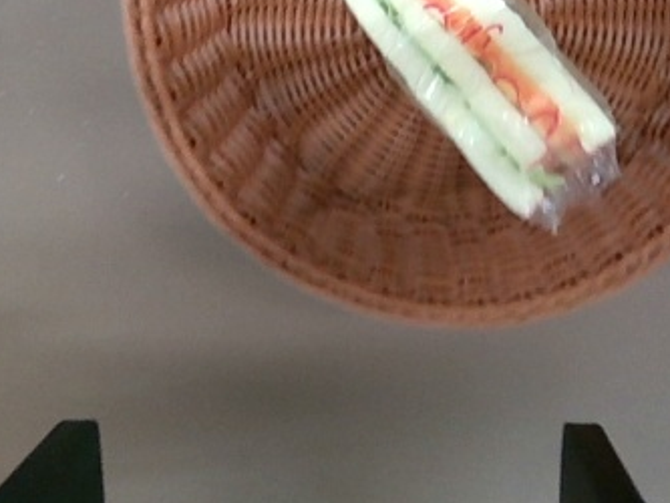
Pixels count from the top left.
Estimate, in the real 3D scene, the distance from the basket at (228,93) to point (395,77). Use a full sentence.
The distance separating the basket at (228,93) and point (395,77) is roughly 8.2 centimeters.
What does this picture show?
A plastic-wrapped sandwich lies in a round, brown woven basket on a plain grey surface.
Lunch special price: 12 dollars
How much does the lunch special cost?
The lunch special costs 12 dollars.
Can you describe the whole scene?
A brown woven basket sits on a smooth grey surface, with a sandwich in clear wrapping inside it. The basket is cut off by the top and right edges of the picture. Two dark gripper tips poke in at the bottom corners.
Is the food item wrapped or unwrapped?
It is wrapped in clear plastic.
